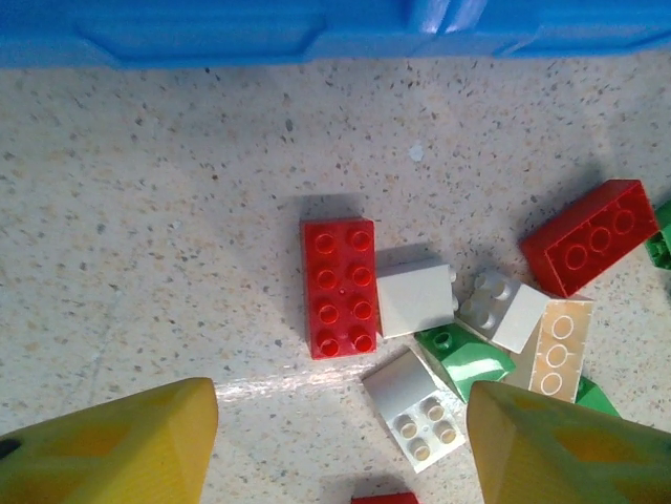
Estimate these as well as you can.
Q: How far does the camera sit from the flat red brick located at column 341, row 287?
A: 185 mm
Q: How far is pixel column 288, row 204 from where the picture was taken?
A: 193 mm
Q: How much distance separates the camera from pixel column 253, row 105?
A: 182 mm
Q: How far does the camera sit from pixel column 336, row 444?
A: 221 mm
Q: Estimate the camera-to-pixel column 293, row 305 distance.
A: 203 mm
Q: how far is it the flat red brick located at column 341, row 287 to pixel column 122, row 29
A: 124 mm
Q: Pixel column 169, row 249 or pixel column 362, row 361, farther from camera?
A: Pixel column 362, row 361
